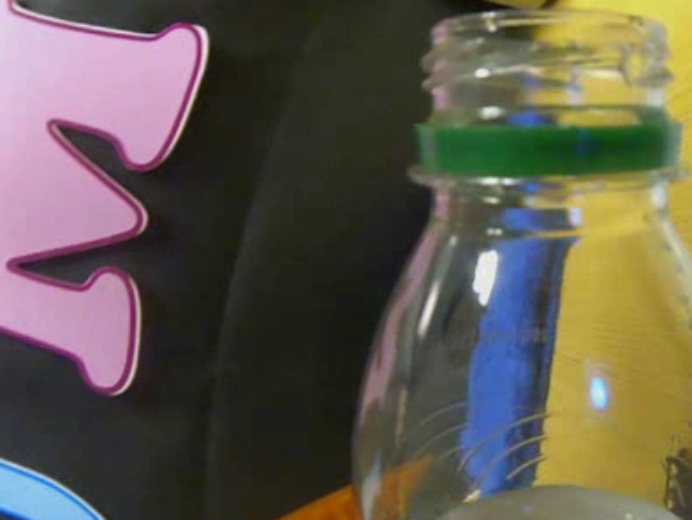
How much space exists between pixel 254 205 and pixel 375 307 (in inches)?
6.02

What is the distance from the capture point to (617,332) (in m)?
0.070

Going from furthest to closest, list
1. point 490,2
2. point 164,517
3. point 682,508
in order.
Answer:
point 490,2 > point 164,517 > point 682,508

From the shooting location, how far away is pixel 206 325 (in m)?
0.504

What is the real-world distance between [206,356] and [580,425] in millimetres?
467

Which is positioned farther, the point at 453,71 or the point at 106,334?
the point at 106,334

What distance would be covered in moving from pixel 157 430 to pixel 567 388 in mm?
495

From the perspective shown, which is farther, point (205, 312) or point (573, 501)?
point (205, 312)

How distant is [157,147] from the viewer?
499mm

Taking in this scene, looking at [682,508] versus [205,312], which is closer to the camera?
[682,508]

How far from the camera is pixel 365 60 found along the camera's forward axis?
1.792 feet

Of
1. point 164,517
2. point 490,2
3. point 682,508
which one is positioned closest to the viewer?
point 682,508

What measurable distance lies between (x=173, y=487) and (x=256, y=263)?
10.07 inches

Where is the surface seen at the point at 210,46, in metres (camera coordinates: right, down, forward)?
(-0.150, -0.223, 0.518)

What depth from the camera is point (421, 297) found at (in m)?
0.084

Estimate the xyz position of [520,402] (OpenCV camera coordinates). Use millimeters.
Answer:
(22, 22, 72)

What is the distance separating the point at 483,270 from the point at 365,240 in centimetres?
45.8

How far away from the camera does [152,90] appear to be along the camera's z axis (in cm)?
49.9

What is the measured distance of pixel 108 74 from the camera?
492mm

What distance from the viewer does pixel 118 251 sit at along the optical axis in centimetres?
48.9

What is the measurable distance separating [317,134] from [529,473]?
49.2 centimetres

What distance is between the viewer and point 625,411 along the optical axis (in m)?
0.069

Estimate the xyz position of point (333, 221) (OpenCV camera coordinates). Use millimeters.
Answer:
(-12, -40, 530)
